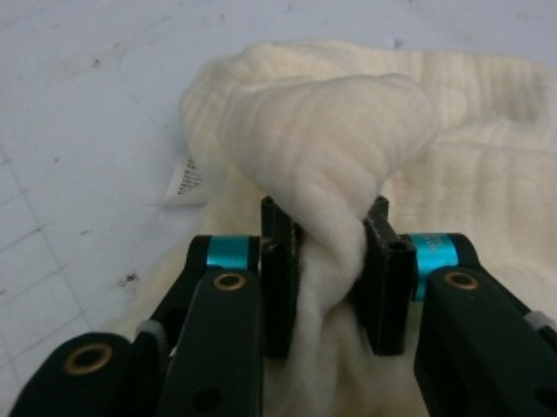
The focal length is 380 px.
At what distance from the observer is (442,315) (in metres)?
0.062

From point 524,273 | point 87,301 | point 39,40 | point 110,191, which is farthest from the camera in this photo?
point 39,40

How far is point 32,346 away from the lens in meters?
0.118

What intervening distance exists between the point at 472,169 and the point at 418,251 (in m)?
0.052

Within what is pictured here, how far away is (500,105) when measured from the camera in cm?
14.5

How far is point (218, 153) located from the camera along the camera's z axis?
11.2 cm

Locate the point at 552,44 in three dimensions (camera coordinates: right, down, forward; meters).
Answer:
(0.128, -0.077, 0.173)

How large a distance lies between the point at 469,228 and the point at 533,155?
0.113 ft

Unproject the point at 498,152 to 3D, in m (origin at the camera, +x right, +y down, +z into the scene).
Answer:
(0.069, -0.018, 0.118)

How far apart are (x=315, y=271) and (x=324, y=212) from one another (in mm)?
14

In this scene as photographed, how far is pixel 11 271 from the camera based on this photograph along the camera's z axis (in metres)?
0.131

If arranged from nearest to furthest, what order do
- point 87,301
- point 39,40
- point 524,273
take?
point 524,273, point 87,301, point 39,40

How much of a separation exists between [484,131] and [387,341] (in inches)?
3.56

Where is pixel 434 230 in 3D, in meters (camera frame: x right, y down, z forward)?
(0.045, 0.006, 0.109)

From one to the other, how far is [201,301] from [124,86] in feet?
0.473

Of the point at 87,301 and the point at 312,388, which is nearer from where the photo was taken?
the point at 312,388

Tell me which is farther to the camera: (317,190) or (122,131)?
(122,131)

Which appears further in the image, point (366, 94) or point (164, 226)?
point (164, 226)

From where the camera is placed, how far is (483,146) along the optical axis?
121 millimetres

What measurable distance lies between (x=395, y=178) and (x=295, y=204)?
0.046m

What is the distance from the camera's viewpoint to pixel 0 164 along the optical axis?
155 mm

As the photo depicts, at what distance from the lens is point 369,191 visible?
3.70 inches

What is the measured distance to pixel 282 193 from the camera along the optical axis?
9.0 cm
